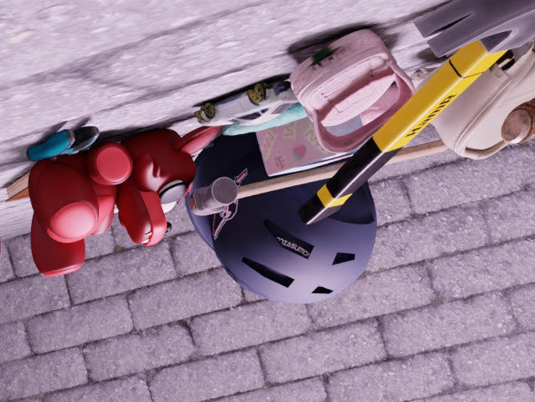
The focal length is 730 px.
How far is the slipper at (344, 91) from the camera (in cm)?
61.4
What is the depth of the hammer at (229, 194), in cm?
81.6
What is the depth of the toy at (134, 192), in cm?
75.5
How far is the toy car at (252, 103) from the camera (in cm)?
67.3
